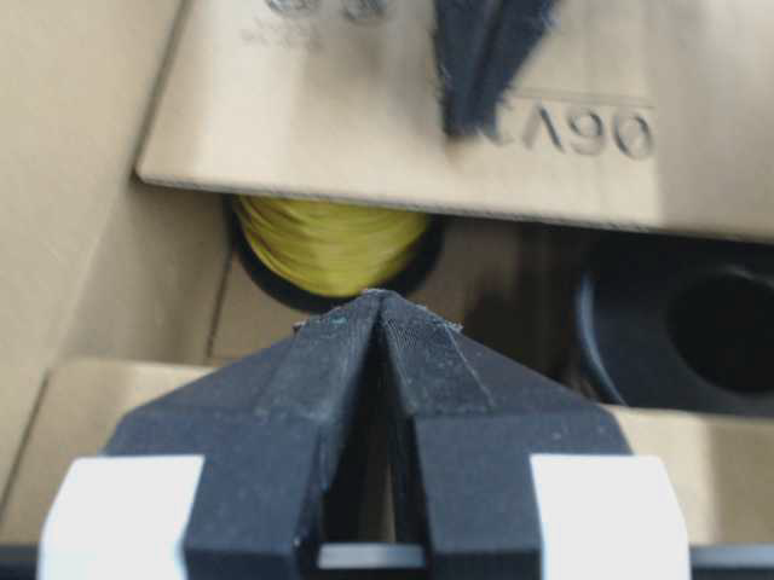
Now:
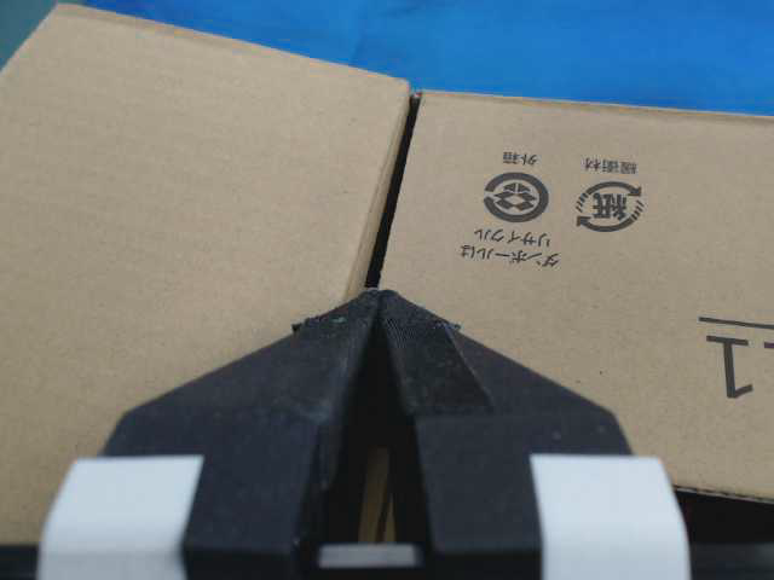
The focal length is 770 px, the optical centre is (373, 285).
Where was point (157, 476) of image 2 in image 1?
on the gripper
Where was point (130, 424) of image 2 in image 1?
on the gripper
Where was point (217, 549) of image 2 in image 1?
on the gripper
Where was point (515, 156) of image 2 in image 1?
out of view
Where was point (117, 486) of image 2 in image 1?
on the gripper
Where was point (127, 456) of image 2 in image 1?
on the gripper
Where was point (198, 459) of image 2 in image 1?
on the gripper
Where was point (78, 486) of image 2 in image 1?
on the gripper
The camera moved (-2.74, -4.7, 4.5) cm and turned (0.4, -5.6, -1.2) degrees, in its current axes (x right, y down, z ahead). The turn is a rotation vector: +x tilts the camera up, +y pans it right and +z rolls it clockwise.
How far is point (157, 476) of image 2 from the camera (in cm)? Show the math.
Same point in image 1: it moves with the camera, so can't triangulate
Depth by eye ≈ 6.9 cm
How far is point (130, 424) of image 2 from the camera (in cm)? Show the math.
Same point in image 1: it moves with the camera, so can't triangulate
Depth by eye ≈ 7.5 cm
